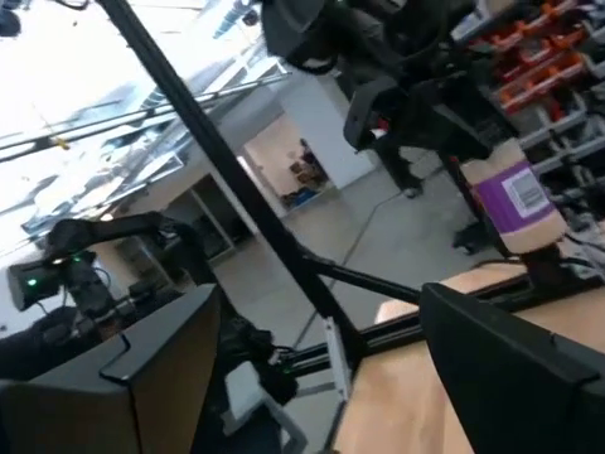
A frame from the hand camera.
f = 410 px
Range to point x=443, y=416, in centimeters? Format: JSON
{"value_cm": 56.2}
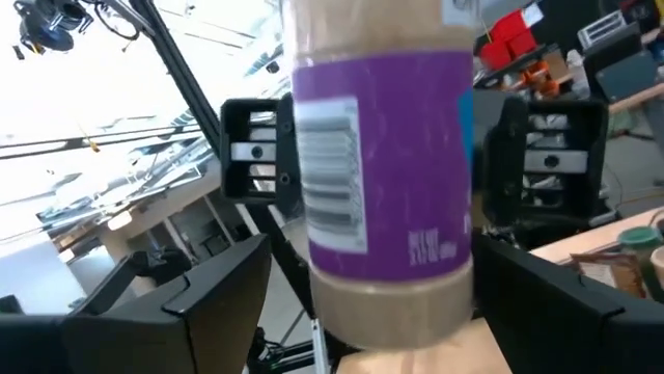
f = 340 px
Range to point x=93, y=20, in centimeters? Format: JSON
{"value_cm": 241.3}
